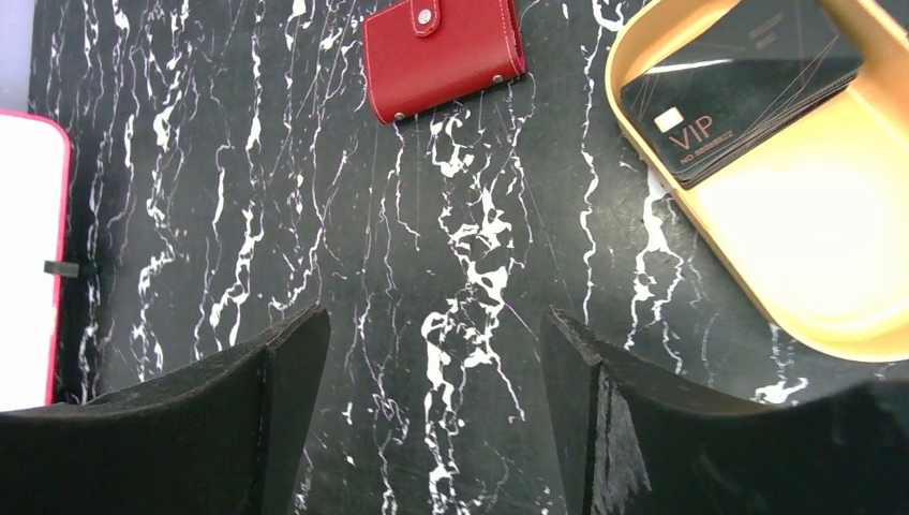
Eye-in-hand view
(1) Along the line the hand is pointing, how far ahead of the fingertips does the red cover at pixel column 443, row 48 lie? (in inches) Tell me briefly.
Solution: 8.3 in in the pointing direction.
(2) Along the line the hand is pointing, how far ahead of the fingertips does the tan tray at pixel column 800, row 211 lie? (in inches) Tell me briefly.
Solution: 3.2 in in the pointing direction.
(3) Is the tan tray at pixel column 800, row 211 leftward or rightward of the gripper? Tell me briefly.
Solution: Right!
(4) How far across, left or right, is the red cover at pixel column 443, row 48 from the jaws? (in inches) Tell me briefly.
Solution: 0.1 in right or so.
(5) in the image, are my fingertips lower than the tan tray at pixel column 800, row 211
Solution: Yes.
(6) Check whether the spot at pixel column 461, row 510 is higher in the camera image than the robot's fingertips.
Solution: No.
